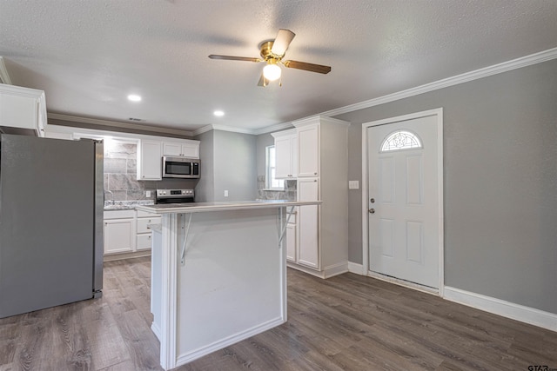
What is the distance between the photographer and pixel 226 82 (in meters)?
3.13

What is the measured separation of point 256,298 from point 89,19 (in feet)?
8.03

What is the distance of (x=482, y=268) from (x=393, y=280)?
3.40ft

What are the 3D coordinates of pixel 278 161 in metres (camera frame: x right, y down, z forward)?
(-0.01, -0.41, 4.66)

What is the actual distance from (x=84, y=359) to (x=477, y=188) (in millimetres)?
3740

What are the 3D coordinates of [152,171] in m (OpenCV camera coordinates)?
(-2.37, -0.26, 5.22)

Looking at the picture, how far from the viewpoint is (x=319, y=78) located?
9.90 feet

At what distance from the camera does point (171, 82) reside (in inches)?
123

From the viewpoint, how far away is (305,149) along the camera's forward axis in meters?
3.97

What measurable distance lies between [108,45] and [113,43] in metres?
0.07

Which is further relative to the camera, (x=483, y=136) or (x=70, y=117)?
(x=70, y=117)

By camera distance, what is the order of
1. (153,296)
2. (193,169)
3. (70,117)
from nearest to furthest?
(153,296), (70,117), (193,169)

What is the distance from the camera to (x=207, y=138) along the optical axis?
5.50 metres

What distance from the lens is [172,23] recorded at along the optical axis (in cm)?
201

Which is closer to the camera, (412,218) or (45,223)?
(45,223)

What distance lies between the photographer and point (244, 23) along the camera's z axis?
6.55 feet

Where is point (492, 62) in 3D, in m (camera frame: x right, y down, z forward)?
(2.00, -1.16, 2.60)

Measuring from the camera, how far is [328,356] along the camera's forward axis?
2.03m

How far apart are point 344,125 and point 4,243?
4.10 meters

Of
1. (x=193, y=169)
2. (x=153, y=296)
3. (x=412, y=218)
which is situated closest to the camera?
(x=153, y=296)

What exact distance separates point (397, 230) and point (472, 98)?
5.58 feet

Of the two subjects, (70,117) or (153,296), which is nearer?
(153,296)

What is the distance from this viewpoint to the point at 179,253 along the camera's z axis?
191cm
